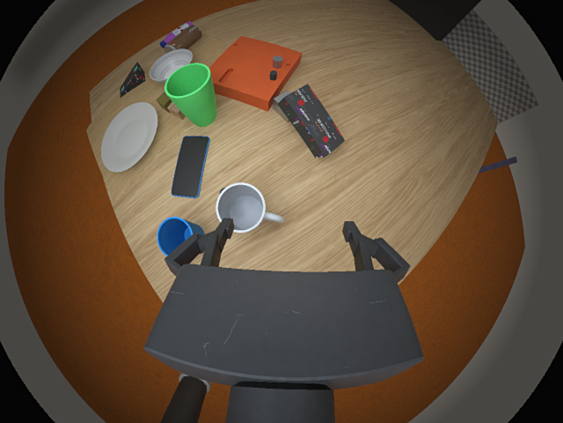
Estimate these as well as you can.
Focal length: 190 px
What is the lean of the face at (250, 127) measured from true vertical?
90 degrees
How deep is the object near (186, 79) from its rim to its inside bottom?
0.137 metres
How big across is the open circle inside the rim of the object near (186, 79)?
0.084 metres
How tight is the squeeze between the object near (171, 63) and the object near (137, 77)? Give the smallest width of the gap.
0.051 metres
